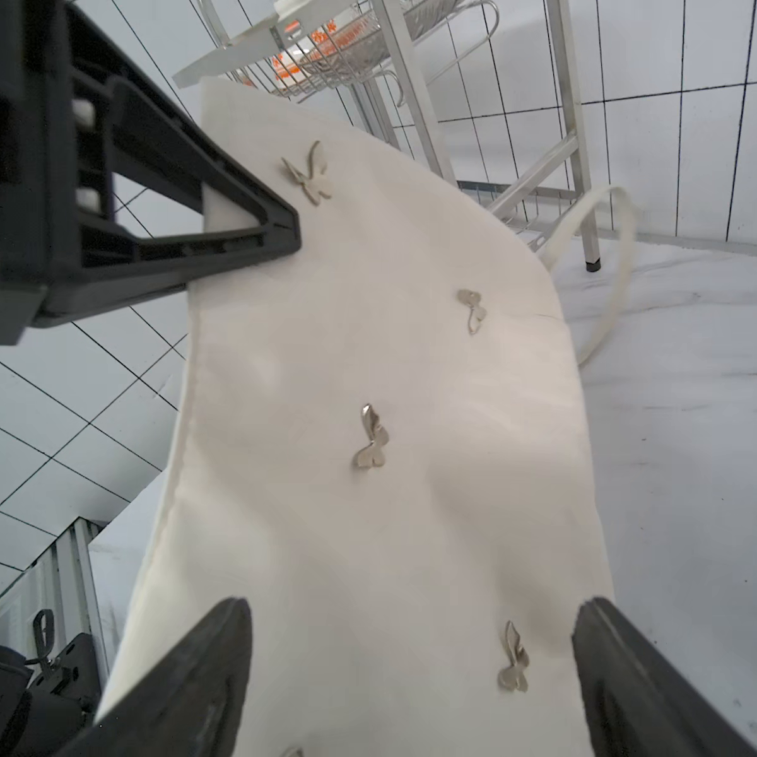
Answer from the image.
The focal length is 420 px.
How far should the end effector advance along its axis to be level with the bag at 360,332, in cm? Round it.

About 11 cm.

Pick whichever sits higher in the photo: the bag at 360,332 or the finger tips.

The bag at 360,332 is higher in the photo.

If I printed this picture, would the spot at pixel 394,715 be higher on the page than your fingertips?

No.

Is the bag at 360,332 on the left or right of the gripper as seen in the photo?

Should be left.

